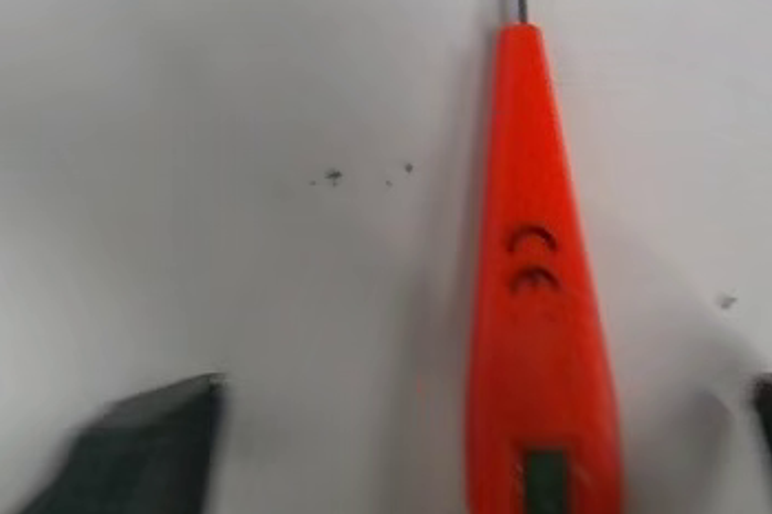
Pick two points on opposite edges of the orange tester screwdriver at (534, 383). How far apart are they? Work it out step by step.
Real size: about 1.5 cm
Edges: (468, 386), (609, 380)
Size in the image = sqrt((609 - 468)^2 + (386 - 380)^2) = 141 px
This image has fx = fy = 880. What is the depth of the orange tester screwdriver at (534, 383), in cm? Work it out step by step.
Depth = focal length * real size / size in the image = 880 * 1.5 / 141 = 9.4 cm
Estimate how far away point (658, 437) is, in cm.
10.3
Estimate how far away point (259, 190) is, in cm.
10.6
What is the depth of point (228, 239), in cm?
10.6
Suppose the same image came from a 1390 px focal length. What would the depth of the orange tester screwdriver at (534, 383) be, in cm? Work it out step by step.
Depth = focal length * real size / size in the image = 1390 * 1.5 / 141 = 14.8 cm
